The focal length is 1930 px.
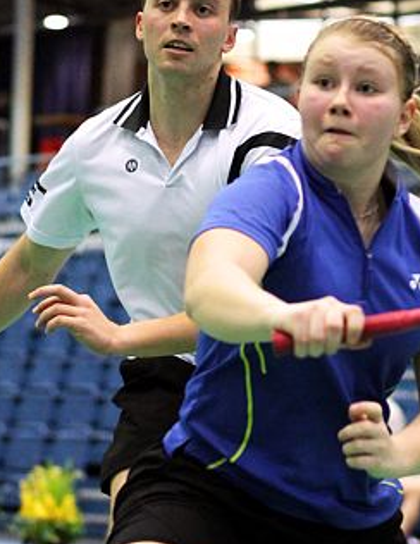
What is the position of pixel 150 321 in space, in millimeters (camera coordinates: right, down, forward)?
(-127, 105, 4142)

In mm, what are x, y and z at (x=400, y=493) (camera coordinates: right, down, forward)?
(381, 443, 3872)

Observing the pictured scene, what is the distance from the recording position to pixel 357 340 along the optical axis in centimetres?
301

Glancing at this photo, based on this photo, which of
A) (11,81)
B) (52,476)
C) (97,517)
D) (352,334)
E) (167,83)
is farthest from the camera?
(11,81)

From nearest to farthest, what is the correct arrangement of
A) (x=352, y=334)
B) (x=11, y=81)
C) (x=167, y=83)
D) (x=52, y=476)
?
(x=352, y=334) → (x=167, y=83) → (x=52, y=476) → (x=11, y=81)

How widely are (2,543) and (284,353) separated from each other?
14.6 metres

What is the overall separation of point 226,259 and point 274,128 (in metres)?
1.20

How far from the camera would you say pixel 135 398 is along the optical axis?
4.61 metres

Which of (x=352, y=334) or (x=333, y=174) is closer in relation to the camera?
(x=352, y=334)

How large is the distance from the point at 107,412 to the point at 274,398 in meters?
14.9

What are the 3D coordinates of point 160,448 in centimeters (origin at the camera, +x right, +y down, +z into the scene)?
(-10, 35, 387)

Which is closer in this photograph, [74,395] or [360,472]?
[360,472]

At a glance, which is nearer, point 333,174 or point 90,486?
point 333,174

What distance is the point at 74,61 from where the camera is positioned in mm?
33289

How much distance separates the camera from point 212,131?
446 centimetres

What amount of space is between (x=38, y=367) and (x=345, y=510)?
645 inches

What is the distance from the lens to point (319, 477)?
365 centimetres

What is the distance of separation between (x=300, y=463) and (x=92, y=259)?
1781 cm

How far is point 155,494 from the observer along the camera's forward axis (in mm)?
3710

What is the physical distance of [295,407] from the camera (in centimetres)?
361

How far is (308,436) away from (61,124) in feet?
96.8

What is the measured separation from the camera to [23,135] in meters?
27.7

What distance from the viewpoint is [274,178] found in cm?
362
